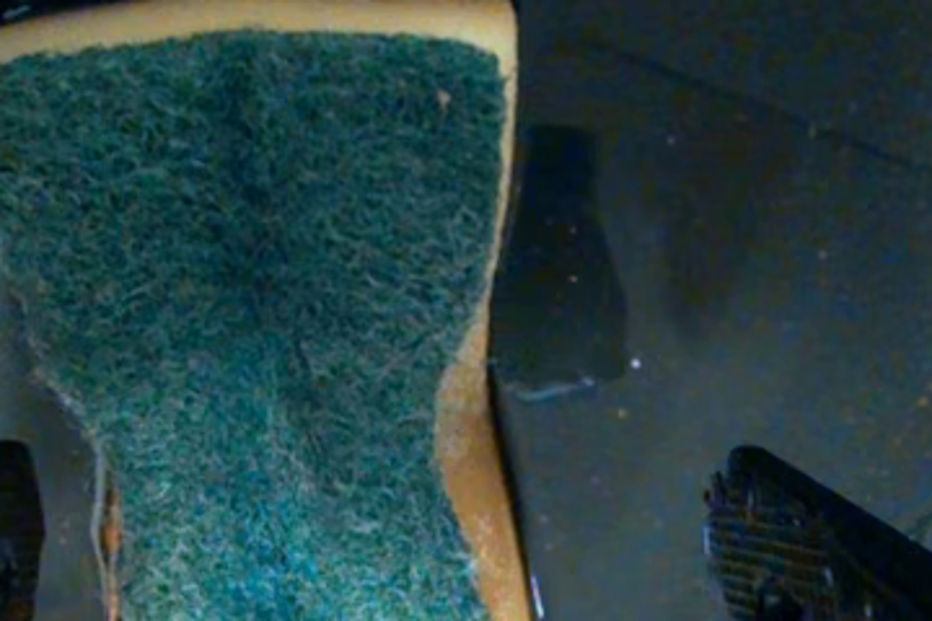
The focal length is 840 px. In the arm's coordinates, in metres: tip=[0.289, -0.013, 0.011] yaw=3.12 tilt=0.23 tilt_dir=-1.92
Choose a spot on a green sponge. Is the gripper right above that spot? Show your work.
Green sponge: at (242, 322)
Where the gripper would land: (367, 490)
Offset right in the image ~ -0.012 m
Offset up in the image ~ 0.023 m
Image right, in the arm's axes = (cos(yaw), sin(yaw)) = (cos(3.12), sin(3.12)) = (-1.000, 0.022)
Image up, in the arm's axes = (-sin(yaw), cos(yaw)) = (-0.022, -1.000)
Move = offset right * image right + offset up * image up = -0.012 * (-1.000, 0.022) + 0.023 * (-0.022, -1.000) = (0.011, -0.023) m
Target = tip + move = (0.289, -0.013) + (0.011, -0.023) = (0.300, -0.036) m
Length of the move = sqrt(0.011**2 + (-0.023)**2) = 0.025 m
Lined up (within 0.02 m)? 0.025 >= 0.02, so no
